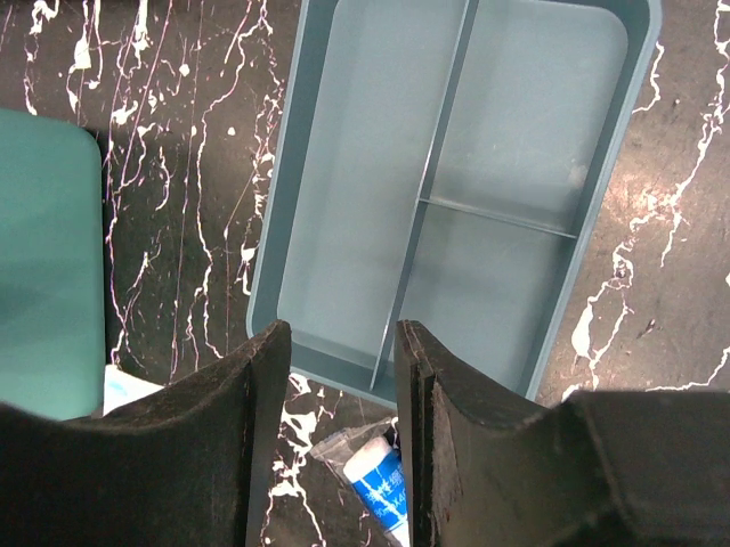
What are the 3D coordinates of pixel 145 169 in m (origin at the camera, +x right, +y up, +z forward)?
(-0.143, 0.070, 0.289)

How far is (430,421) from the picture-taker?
87 mm

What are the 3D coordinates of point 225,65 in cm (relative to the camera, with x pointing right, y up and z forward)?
(-8.2, 12.5, 26.1)

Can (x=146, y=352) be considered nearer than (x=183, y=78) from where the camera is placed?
No

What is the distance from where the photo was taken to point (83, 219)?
0.904ft

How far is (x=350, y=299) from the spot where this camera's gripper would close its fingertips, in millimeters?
109

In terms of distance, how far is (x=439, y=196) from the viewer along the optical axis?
235 mm

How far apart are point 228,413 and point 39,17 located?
13.71 inches

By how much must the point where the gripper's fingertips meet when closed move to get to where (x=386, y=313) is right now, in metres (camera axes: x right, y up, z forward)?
(0.020, -0.004, 0.105)

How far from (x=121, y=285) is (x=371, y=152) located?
0.199 m

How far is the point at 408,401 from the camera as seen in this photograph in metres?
0.119

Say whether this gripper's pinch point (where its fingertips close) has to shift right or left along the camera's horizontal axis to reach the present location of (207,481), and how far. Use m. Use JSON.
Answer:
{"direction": "left", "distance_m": 0.016}

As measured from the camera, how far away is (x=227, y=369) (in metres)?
0.097

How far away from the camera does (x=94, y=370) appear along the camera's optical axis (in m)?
0.302

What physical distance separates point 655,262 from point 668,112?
6.9 cm

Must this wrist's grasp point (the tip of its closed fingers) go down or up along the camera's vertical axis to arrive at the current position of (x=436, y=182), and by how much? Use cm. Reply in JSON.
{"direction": "up", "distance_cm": 6.6}

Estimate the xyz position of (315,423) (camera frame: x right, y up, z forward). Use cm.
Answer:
(-3.2, -9.1, 28.1)

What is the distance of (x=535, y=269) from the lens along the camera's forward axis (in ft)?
0.743

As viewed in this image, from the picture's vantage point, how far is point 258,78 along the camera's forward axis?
256 millimetres

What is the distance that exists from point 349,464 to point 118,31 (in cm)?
29.9

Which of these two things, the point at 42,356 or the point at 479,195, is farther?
the point at 42,356

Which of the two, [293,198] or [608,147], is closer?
[608,147]

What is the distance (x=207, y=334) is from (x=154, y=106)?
0.487ft

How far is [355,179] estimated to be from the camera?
0.247 metres

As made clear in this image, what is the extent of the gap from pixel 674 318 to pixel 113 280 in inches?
13.36

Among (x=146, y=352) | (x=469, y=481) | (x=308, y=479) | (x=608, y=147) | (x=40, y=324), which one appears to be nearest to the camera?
(x=469, y=481)

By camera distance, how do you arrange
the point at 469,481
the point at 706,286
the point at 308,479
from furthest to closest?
the point at 308,479 → the point at 706,286 → the point at 469,481
